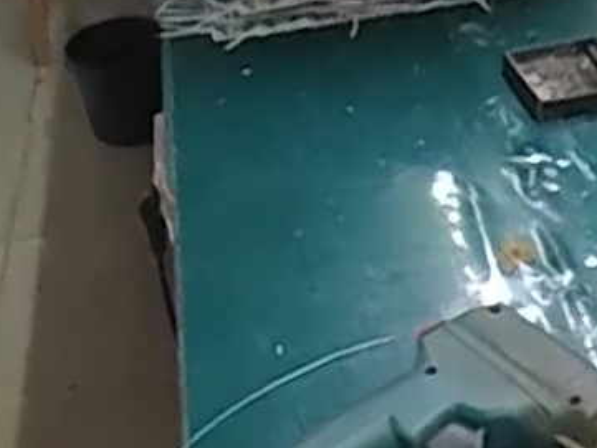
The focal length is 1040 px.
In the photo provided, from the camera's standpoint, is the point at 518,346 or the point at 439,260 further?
the point at 439,260

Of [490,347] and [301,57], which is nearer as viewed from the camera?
[490,347]

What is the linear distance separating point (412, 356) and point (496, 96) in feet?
0.80

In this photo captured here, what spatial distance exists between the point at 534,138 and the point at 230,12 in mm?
237

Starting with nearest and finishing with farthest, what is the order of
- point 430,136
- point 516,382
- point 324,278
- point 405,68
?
1. point 516,382
2. point 324,278
3. point 430,136
4. point 405,68

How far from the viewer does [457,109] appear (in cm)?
64.1

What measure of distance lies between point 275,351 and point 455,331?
0.291ft

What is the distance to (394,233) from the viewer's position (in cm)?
55.5

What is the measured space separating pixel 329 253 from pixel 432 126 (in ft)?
0.43

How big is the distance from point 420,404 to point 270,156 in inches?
9.15

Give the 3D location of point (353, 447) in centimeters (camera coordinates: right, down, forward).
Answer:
(2.2, 9.0, 42.0)

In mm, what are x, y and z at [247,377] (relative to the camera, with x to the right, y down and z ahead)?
(-23, 70, 473)

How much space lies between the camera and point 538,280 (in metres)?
0.52

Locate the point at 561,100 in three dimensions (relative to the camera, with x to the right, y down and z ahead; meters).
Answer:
(0.161, -0.076, 0.633)

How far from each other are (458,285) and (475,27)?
256 mm

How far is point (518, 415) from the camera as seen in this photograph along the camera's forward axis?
0.42 meters

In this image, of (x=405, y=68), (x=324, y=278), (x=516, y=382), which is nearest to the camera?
(x=516, y=382)

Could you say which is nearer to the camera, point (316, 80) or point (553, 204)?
point (553, 204)

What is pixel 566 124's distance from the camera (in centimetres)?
62.0

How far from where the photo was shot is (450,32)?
714 millimetres

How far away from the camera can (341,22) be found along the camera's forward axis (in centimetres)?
74.3

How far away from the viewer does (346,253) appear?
54.1 cm

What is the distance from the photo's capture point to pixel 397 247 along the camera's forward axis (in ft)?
1.80
